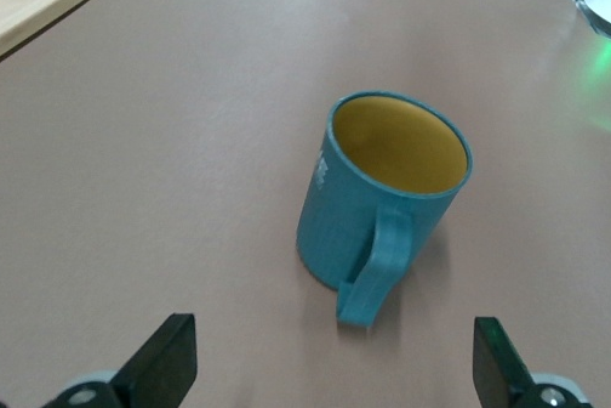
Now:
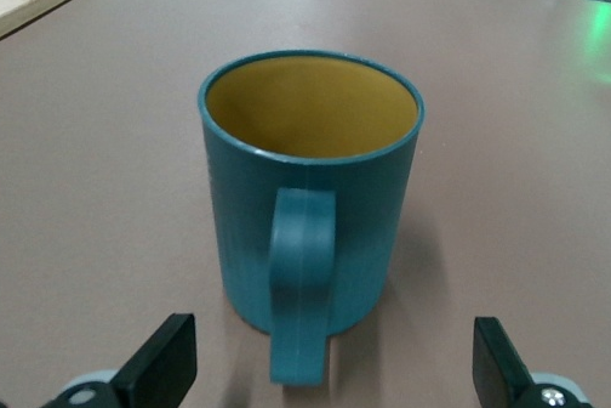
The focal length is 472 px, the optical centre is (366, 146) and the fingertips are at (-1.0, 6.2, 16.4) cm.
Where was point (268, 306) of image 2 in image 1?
[345, 271]
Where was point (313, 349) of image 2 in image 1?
[374, 305]
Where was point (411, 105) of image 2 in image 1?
[463, 156]
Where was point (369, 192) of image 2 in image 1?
[428, 215]
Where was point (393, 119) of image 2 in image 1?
[450, 164]
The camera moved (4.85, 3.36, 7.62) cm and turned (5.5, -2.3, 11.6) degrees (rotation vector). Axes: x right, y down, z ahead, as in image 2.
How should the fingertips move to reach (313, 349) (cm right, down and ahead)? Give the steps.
Match in image 1: (374, 305)
Lens distortion: small
With the camera's turn undone = (374, 305) rotated by (-5.5, 2.3, -11.6) degrees = (431, 350)
Shift in x = 431 - 313 = 118 px
Pixels from centre = 431 - 366 = 65 px
Depth = (focal length × move right - pixels from centre × move ahead) / shift = (472 × 4.85 - 65 × 7.62) / 118 = (2289.2 - 495.3) / 118 = 1793.9 / 118 = 15.2 cm
Right of the camera = (x - centre x) × depth / focal length = (313 - 366) × 15.2 / 472 = -1.7 cm
Down from the camera = (y - centre y) × depth / focal length = (349 - 146) × 15.2 / 472 = 6.5 cm
From the fingertips = (right, down, depth) - fingertips = (-1.7, 6.5, 15.2) - (-1.0, 6.2, 16.4) = (-0.7, 0.3, -1.2) cm
If I closed now, would that point be between the fingertips? yes
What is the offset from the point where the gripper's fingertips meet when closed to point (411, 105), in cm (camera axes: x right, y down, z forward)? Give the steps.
Match in image 1: (463, 156)
Lens distortion: small
With the camera's turn undone = (463, 156) rotated by (-5.5, 2.3, -11.6) degrees = (488, 180)
Shift in x = 488 - 411 = 77 px
Pixels from centre = 488 - 366 = 122 px
Depth = (focal length × move right - pixels from centre × move ahead) / shift = (472 × 4.85 - 122 × 7.62) / 77 = (2289.2 - 929.64) / 77 = 1359.56 / 77 = 17.7 cm
Right of the camera = (x - centre x) × depth / focal length = (411 - 366) × 17.7 / 472 = 1.7 cm
Down from the camera = (y - centre y) × depth / focal length = (105 - 146) × 17.7 / 472 = -1.5 cm
From the fingertips = (right, down, depth) - fingertips = (1.7, -1.5, 17.7) - (-1.0, 6.2, 16.4) = (2.7, -7.7, 1.3) cm
If I closed now, would that point be between the fingertips? no
